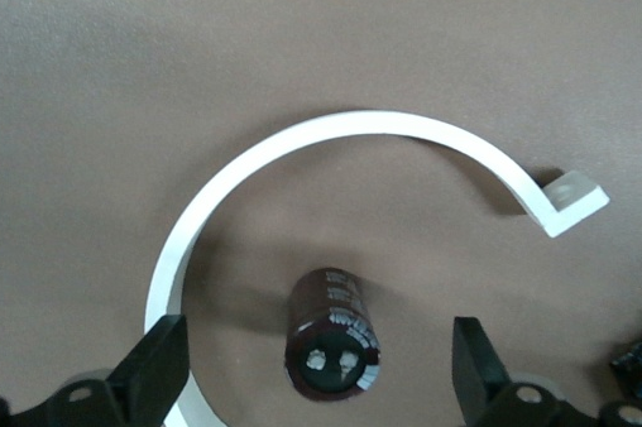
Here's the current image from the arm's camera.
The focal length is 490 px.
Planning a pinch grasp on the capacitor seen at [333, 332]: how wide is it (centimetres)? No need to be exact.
approximately 3 centimetres

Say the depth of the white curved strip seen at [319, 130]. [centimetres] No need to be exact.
approximately 16 centimetres

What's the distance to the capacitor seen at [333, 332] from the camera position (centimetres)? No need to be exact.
approximately 15 centimetres

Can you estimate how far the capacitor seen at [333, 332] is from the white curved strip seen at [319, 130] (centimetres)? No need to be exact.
approximately 6 centimetres

